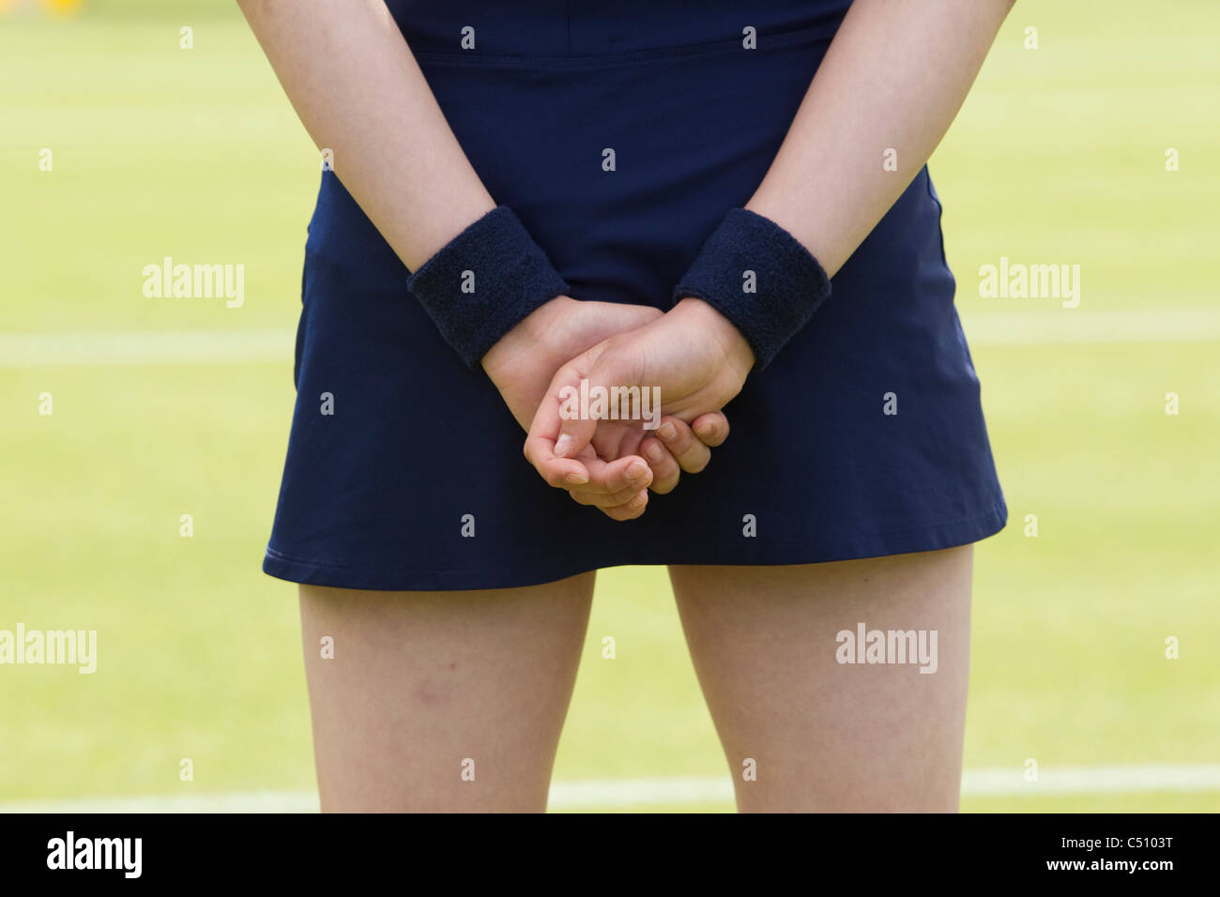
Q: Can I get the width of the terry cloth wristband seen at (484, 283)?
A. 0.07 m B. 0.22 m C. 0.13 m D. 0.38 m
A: A. 0.07 m
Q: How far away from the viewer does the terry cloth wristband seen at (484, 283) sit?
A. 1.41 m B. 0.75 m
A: A. 1.41 m
